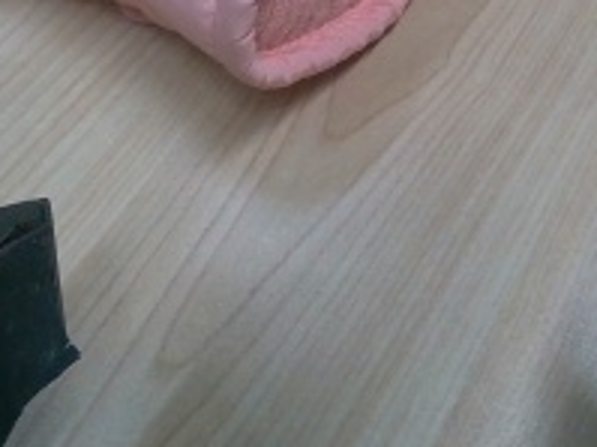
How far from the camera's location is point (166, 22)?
0.455 feet

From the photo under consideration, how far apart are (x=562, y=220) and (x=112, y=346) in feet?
0.291

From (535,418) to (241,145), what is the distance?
0.080 meters

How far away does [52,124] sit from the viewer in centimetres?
15.1

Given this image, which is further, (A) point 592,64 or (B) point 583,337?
(A) point 592,64

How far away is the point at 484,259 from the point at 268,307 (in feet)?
0.137

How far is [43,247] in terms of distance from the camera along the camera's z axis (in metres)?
0.087

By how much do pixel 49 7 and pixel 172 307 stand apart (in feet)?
0.323

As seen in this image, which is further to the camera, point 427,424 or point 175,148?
point 175,148

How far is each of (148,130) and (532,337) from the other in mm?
92

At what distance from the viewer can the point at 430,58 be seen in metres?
0.150

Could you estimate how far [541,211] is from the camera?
127 mm

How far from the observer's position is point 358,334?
11.8 cm

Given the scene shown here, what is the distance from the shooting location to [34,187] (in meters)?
0.142

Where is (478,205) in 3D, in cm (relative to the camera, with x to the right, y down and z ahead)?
(3.6, -0.4, 12.9)

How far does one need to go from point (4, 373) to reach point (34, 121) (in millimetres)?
89

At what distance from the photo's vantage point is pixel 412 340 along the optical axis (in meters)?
0.116

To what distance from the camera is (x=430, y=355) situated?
0.114 m

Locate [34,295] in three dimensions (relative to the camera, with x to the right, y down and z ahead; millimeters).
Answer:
(-34, 9, 85)

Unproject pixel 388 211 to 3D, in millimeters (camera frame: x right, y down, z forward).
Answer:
(18, -2, 130)

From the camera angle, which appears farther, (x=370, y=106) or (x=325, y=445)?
(x=370, y=106)
